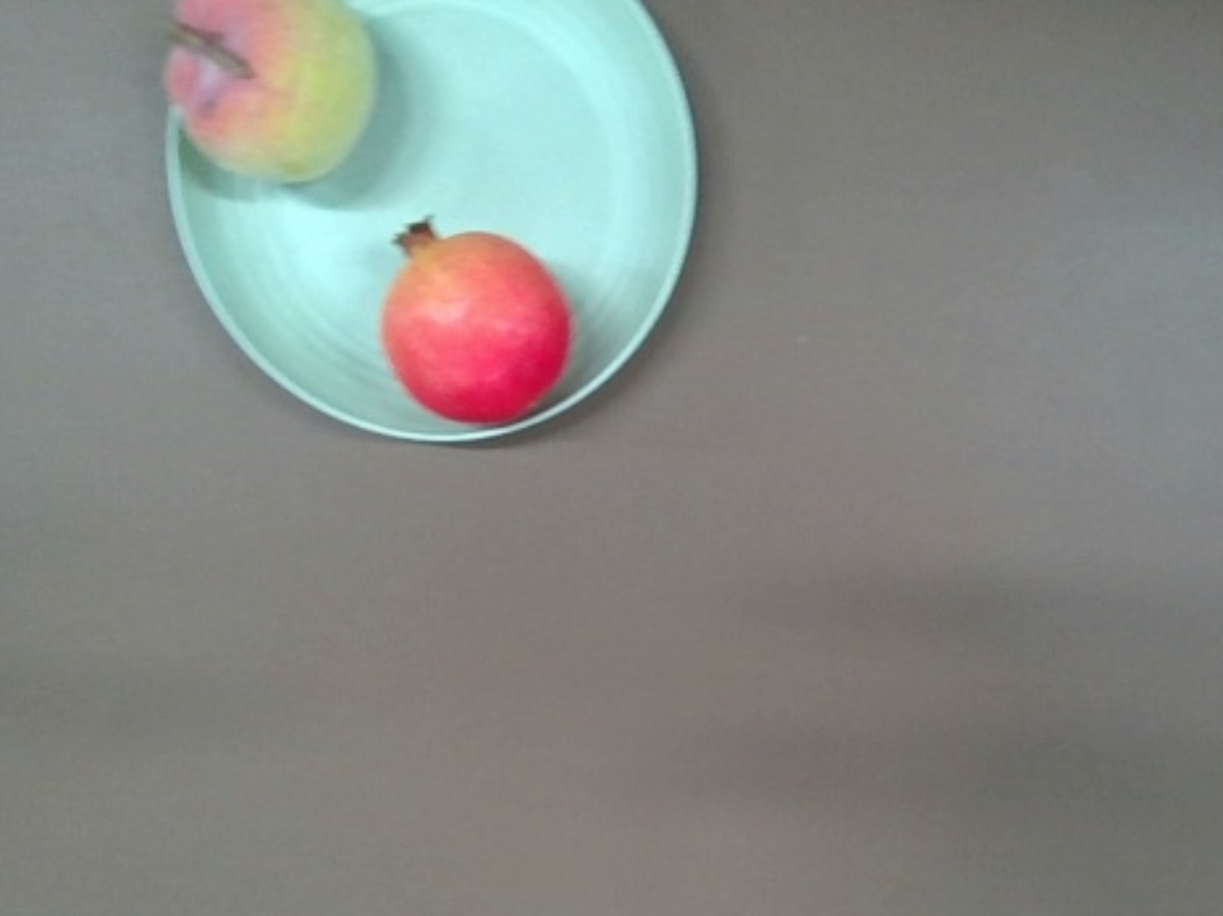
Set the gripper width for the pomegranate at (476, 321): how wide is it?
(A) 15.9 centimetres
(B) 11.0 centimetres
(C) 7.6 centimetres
C
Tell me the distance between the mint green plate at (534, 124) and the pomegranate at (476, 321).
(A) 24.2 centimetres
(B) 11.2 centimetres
B
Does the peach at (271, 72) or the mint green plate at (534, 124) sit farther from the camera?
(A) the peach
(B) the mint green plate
B
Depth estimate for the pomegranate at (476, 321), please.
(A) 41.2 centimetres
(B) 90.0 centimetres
A
